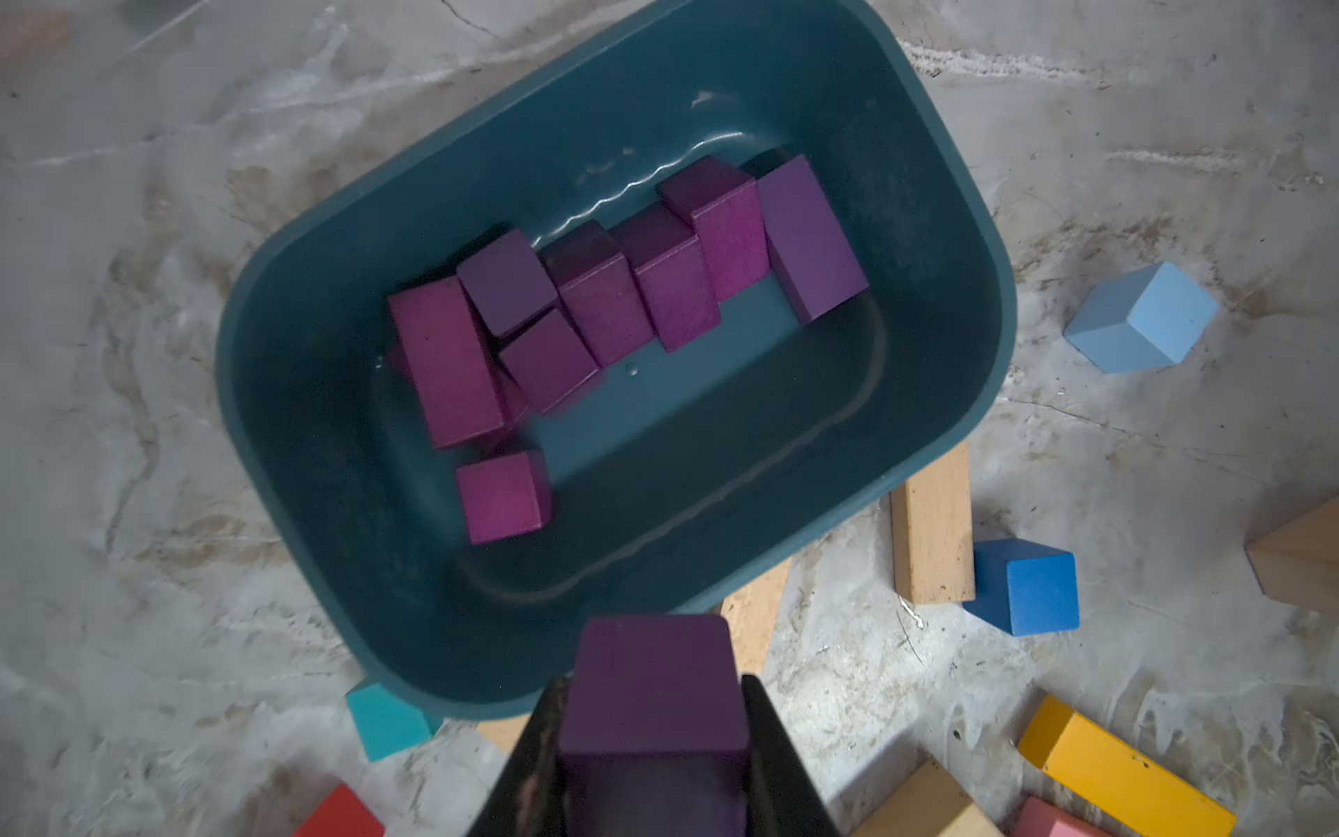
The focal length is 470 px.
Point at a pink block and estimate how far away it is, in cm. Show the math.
Position in the image: (504, 483)
Edges: (497, 457), (514, 535)
Size in pixels = sqrt((514 - 497)**2 + (535 - 457)**2) = 80 px
True size ~ 2.9 cm
Depth = focal length * true size / size in pixels = 470 * 2.9 / 80 = 17.0 cm
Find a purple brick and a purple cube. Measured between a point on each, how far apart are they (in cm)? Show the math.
Purple brick: pixel (583, 259), depth ~ 18.5 cm
Purple cube: pixel (708, 193), depth ~ 18.7 cm
Difference across the image ~ 5.6 cm
Depth difference = 18.7 - 18.5 = 0.2 cm
Distance = sqrt(difference across the image**2 + depth difference**2) = sqrt(5.6**2 + 0.2**2) = 5.6 cm
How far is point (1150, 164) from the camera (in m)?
0.222
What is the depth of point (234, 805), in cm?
20.3
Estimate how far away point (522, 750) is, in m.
0.074
